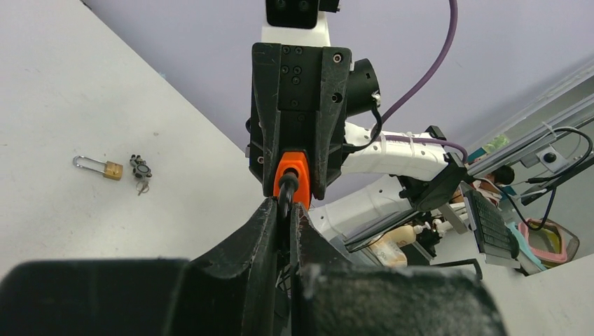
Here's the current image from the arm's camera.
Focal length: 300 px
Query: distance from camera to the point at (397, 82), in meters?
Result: 0.762 meters, roughly.
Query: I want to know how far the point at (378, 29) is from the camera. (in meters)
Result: It's 0.704 meters away.
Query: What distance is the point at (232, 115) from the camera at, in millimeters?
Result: Looks like 852 millimeters.
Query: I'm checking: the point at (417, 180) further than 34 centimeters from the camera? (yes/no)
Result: Yes.
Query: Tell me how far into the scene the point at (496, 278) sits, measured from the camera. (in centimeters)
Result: 234.8 centimeters from the camera.
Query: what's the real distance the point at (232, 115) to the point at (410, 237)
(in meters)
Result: Best guess: 0.817 meters.
